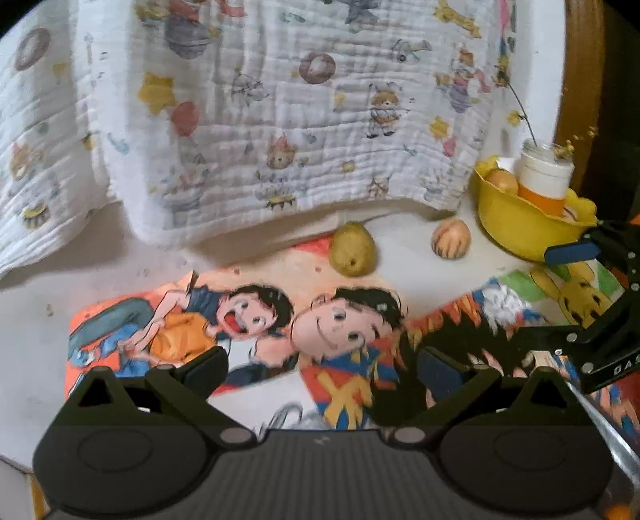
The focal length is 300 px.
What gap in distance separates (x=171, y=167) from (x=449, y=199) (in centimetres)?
34.3

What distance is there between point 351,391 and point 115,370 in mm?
222

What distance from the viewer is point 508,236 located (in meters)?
0.356

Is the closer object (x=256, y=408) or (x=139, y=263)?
(x=256, y=408)

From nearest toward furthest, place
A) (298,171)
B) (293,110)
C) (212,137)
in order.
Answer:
(212,137), (293,110), (298,171)

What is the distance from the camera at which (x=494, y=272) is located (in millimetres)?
349

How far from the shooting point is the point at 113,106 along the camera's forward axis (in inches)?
5.34

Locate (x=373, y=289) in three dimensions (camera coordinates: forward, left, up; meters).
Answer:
(0.327, -0.057, -0.013)

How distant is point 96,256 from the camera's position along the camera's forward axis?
0.250 m

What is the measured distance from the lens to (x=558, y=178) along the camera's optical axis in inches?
11.20

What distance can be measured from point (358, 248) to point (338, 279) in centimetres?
4.7

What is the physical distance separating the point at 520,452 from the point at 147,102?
24.0 centimetres

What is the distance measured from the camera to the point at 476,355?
251mm

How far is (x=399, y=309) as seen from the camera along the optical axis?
0.304 m

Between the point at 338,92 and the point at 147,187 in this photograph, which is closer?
the point at 147,187

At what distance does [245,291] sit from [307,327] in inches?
3.31

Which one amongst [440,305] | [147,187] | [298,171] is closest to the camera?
[147,187]

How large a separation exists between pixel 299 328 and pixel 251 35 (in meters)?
0.271

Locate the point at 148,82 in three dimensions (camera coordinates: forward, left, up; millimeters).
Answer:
(137, 114, 128)

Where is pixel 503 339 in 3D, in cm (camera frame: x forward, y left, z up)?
(26.4, -18.9, -6.5)

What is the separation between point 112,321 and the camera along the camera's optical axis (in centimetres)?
26.3

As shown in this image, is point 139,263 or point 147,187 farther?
point 139,263

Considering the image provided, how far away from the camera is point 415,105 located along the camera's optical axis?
11.01 inches
